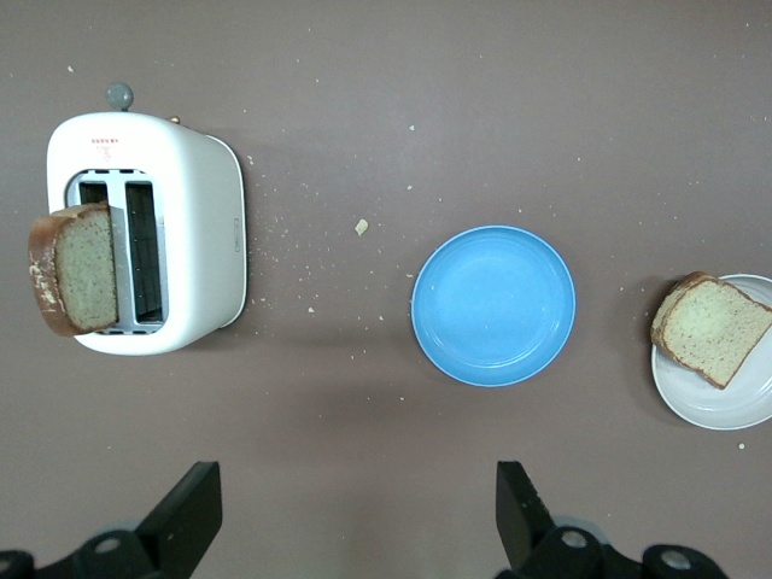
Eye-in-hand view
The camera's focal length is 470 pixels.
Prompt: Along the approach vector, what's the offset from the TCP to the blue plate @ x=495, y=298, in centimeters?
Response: 42.0 cm more.

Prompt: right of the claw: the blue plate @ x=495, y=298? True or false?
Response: True

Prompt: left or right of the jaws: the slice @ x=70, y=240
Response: That's left.

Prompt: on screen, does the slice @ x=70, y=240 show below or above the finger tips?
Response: The slice @ x=70, y=240 appears above the finger tips in the image.

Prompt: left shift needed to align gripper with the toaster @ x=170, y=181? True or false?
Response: True

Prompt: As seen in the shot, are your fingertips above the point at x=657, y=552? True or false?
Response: True.

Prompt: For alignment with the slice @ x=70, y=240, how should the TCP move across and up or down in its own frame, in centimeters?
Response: Go 24.3 cm left and 8.7 cm up.

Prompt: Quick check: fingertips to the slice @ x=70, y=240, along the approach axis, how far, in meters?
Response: 0.210 m.

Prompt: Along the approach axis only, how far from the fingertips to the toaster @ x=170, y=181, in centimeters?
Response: 25.9 cm from the fingertips.

